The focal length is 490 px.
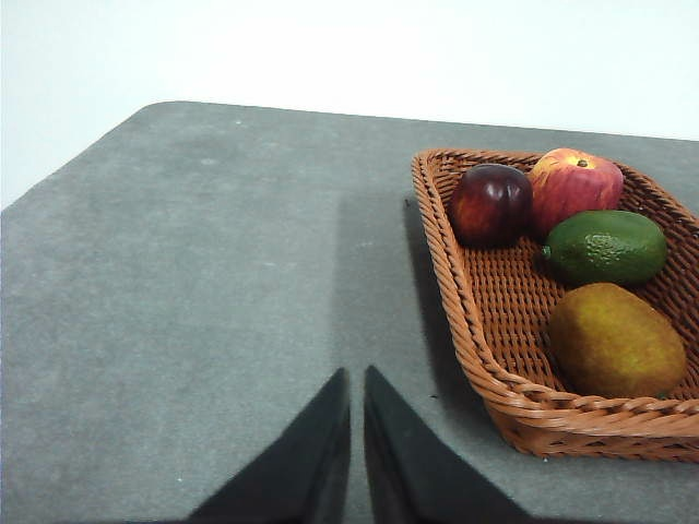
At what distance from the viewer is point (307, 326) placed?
0.315 meters

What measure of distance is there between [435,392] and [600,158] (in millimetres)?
242

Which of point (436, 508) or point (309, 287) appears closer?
point (436, 508)

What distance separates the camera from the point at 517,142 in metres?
0.666

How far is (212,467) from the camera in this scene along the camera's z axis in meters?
0.228

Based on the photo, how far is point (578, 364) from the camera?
0.843ft

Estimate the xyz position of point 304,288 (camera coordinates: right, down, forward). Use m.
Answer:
(-0.038, 0.018, 0.349)

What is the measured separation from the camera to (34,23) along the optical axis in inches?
24.95

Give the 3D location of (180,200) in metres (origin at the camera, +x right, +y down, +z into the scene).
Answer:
(-0.160, -0.056, 0.449)

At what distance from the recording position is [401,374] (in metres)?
0.285

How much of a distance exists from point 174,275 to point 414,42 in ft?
1.575

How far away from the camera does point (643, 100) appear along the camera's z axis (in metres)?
0.711

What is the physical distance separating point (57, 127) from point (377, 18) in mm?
473

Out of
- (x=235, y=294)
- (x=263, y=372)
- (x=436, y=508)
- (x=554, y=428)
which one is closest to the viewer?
(x=436, y=508)

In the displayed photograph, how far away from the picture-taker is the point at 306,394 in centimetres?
26.8

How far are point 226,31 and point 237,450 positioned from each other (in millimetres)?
581

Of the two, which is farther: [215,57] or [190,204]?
[215,57]
